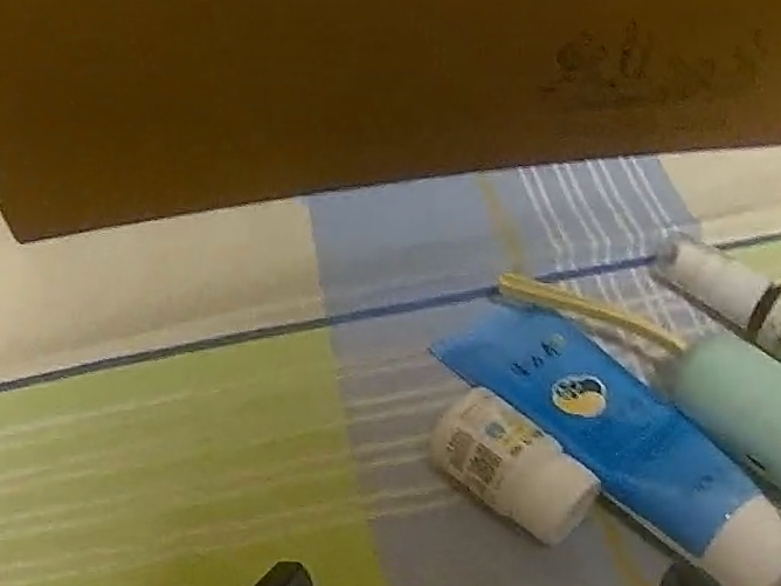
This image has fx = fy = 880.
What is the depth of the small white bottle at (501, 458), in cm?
25.8
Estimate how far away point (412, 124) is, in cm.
31.6
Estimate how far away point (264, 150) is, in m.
0.31
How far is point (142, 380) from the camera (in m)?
0.28
